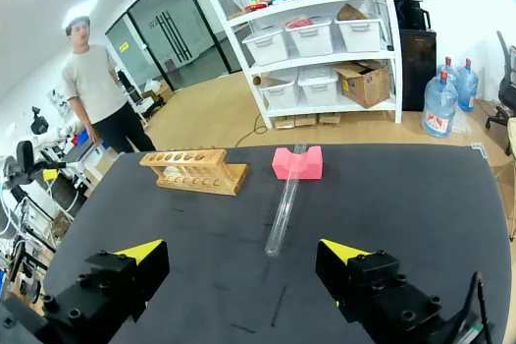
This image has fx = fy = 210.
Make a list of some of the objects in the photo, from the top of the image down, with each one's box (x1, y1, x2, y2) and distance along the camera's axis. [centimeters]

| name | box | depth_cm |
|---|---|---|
| white plastic bin | [284, 17, 334, 57] | 110.1 |
| white plastic bin | [335, 19, 382, 52] | 95.0 |
| white plastic bin | [242, 27, 288, 65] | 125.6 |
| cardboard box | [334, 60, 390, 108] | 115.4 |
| white plastic bin | [297, 66, 338, 106] | 135.2 |
| white plastic bin | [258, 69, 298, 109] | 155.9 |
| cardboard box | [141, 81, 174, 102] | 373.5 |
| cardboard box | [318, 112, 340, 125] | 154.3 |
| cardboard box | [294, 114, 317, 127] | 166.1 |
| pink plastic holder | [272, 145, 323, 180] | 32.3 |
| wooden test tube rack | [140, 148, 248, 196] | 39.5 |

